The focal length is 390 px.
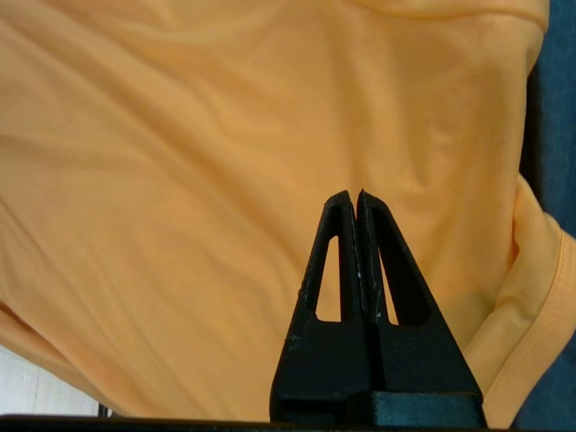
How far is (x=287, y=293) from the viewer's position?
21.6cm

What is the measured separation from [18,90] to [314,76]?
21.3 centimetres

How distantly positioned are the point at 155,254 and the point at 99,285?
0.163 feet

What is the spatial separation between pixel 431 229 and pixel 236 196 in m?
0.11

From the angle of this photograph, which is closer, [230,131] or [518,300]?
[518,300]

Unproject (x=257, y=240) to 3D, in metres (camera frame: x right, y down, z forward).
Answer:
(-0.017, 0.014, 0.220)

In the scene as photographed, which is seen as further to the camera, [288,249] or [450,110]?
[288,249]

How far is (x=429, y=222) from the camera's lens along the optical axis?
0.18m

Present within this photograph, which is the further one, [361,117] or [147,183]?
[147,183]

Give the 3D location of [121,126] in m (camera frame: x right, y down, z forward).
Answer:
(-0.104, -0.056, 0.252)

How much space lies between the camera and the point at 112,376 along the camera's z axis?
0.27 meters

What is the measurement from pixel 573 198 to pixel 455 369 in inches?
5.09

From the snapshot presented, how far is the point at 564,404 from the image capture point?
0.521ft

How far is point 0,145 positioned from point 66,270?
10.2 cm

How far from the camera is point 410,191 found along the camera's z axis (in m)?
0.18

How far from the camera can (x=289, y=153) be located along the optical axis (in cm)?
21.1

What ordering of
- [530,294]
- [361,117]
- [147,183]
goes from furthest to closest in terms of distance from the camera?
1. [147,183]
2. [361,117]
3. [530,294]

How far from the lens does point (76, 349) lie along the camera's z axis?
273 mm

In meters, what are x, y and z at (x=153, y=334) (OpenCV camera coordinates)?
(-0.085, 0.076, 0.254)

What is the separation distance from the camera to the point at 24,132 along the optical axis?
28.1 centimetres

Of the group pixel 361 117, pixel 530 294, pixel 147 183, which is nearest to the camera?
pixel 530 294

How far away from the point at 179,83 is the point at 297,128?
80 mm

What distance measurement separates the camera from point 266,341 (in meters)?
0.22
